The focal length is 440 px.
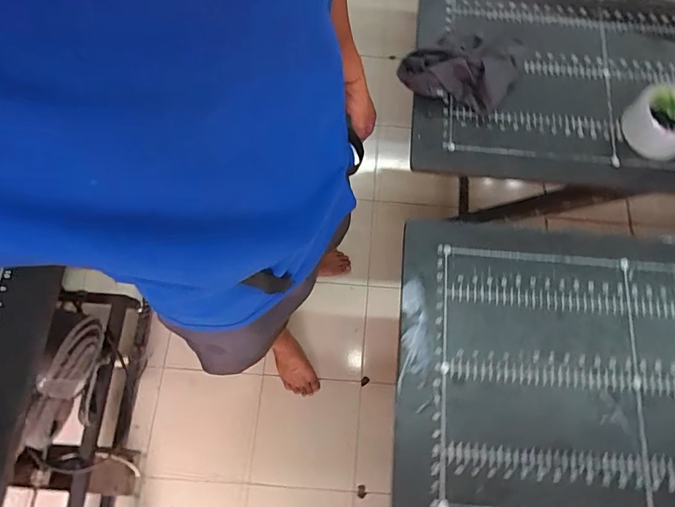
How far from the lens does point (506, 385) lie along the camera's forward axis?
55.7 centimetres

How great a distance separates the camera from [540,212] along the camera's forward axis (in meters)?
1.022

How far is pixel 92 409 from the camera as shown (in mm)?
1170

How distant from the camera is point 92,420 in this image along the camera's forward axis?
3.854 feet

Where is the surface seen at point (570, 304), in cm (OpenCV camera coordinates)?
(32.2, 7.1, 59.1)

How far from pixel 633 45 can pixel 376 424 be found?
3.807 ft

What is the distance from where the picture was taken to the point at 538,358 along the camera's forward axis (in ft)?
1.856

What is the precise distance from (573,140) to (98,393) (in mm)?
1240

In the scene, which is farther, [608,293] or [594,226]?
[594,226]

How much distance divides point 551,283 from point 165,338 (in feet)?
4.051

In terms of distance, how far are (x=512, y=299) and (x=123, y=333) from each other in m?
1.101

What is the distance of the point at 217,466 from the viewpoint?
4.430ft

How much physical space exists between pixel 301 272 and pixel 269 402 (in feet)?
3.124

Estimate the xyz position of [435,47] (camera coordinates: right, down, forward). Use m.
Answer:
(0.157, -0.327, 0.696)

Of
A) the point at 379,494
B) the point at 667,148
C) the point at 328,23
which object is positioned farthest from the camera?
the point at 379,494

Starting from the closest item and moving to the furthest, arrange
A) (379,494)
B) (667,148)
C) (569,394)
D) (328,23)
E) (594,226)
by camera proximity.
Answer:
1. (328,23)
2. (569,394)
3. (667,148)
4. (379,494)
5. (594,226)

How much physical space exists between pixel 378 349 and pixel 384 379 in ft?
0.315

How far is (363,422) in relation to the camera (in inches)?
54.36

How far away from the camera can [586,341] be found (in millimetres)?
576

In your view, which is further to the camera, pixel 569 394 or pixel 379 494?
pixel 379 494

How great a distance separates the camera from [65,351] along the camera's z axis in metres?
1.049

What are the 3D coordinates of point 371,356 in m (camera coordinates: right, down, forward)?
(0.115, 0.338, 1.450)
